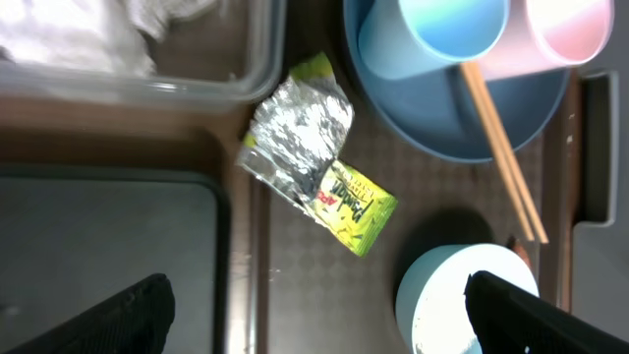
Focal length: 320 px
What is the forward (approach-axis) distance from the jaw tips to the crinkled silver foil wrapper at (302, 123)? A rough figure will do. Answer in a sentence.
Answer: Measured along the approach axis, the fingertips are short of the crinkled silver foil wrapper at (302, 123) by 14 centimeters.
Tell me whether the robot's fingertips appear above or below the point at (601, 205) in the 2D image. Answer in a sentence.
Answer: In the 2D image, the robot's fingertips are below the point at (601, 205).
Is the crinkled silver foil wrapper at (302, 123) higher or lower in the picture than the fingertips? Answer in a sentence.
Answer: The crinkled silver foil wrapper at (302, 123) is higher in the picture.
